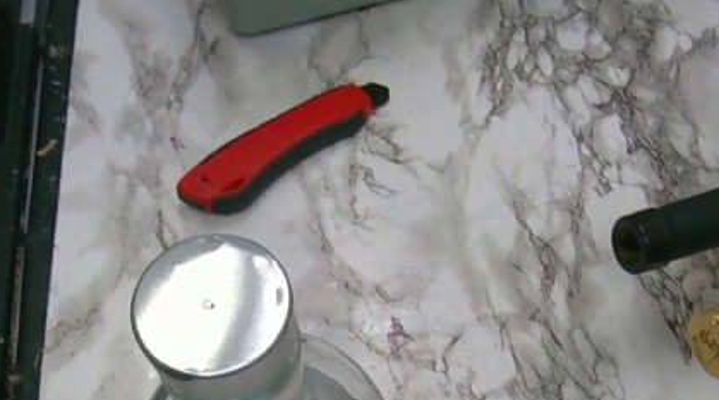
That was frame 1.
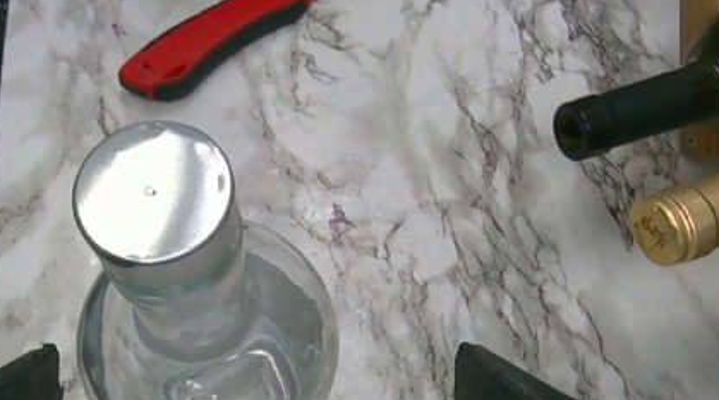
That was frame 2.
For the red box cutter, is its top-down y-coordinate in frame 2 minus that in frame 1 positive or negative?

negative

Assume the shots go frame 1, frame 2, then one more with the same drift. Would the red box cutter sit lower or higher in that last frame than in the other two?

higher

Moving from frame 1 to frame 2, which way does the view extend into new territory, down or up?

down

